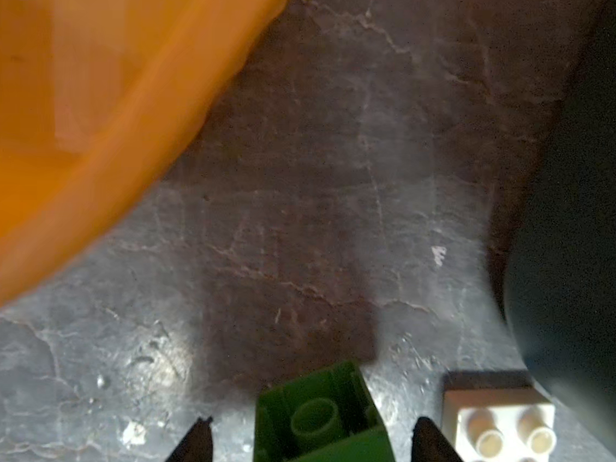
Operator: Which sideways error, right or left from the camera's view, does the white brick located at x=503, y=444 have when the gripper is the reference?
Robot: right
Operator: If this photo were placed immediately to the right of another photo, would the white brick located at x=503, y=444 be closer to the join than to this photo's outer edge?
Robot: no
